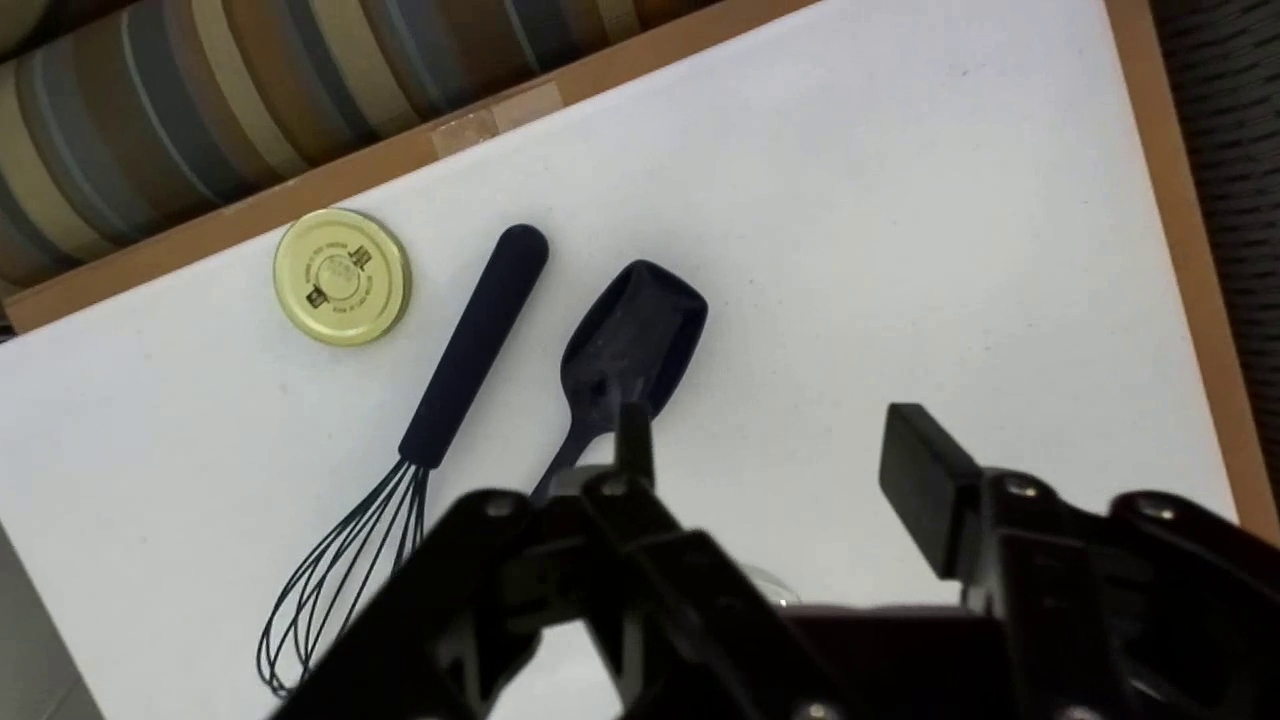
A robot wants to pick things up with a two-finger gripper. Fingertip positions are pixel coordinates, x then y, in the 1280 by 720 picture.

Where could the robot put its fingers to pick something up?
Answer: [[403, 401], [477, 451]]

